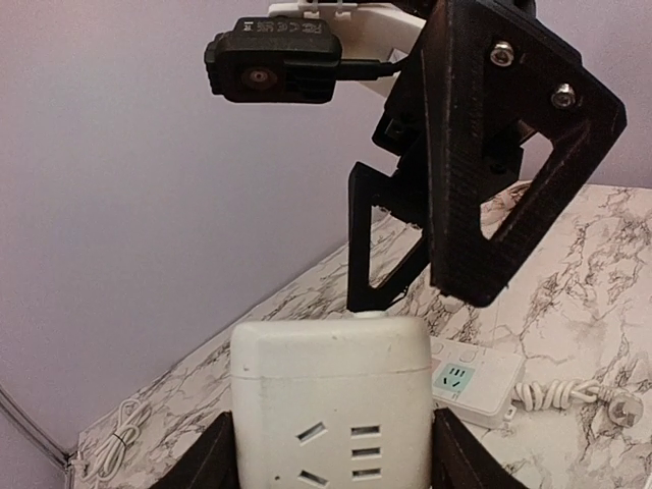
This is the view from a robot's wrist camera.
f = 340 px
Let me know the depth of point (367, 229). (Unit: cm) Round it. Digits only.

17

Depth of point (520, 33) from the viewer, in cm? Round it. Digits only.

7

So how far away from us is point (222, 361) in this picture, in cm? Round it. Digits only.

58

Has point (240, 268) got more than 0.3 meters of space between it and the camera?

yes

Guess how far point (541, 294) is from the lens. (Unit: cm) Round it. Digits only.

39

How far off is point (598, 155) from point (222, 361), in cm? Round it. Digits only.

62

